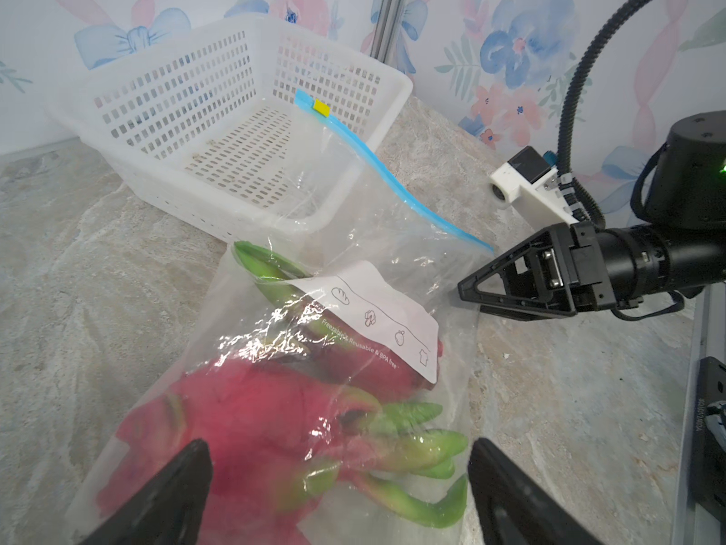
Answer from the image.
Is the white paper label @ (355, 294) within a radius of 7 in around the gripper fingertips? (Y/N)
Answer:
Y
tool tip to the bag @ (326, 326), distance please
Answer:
90 mm
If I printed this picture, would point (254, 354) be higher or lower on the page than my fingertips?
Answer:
higher
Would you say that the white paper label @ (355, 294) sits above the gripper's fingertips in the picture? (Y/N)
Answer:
Y
